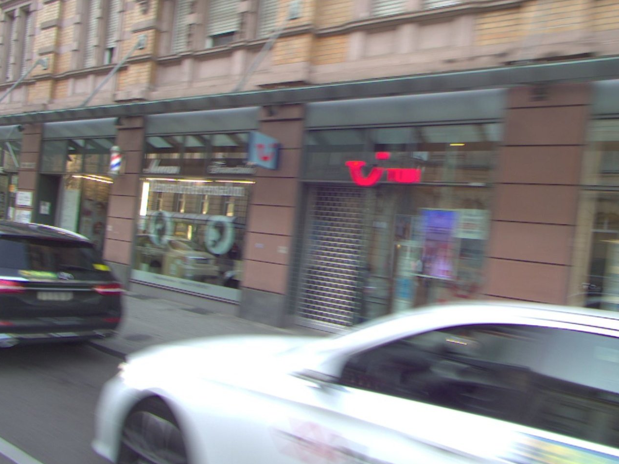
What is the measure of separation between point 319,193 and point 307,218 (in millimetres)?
470

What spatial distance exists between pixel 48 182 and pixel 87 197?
164cm

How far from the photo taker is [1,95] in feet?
52.4

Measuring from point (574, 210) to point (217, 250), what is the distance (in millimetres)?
6306

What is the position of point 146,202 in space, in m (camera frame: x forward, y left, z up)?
(11.11, 3.58, 0.60)

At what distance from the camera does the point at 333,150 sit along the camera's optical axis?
26.3 feet

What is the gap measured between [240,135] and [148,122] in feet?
8.79

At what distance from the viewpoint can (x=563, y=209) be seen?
18.8 ft

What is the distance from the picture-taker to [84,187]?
13.0 m

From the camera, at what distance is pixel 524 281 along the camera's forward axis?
5927 mm

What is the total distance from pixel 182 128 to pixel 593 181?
7.74 metres

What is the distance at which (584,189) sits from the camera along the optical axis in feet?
18.6

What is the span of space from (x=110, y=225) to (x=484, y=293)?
341 inches

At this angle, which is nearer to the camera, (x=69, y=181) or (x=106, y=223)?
(x=106, y=223)

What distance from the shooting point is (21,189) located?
14.1 meters

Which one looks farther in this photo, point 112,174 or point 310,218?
point 112,174

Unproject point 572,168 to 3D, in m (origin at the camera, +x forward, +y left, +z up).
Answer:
(5.74, -3.28, 0.77)

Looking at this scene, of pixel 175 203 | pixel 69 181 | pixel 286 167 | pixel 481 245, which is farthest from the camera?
pixel 175 203

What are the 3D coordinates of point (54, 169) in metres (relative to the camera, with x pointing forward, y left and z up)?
(13.20, 6.50, 1.50)

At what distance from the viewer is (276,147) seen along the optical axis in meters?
8.52

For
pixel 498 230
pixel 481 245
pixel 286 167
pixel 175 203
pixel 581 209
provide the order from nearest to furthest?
pixel 581 209 → pixel 498 230 → pixel 481 245 → pixel 286 167 → pixel 175 203

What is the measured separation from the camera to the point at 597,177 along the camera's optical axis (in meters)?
6.57

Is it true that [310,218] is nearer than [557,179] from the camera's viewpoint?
No
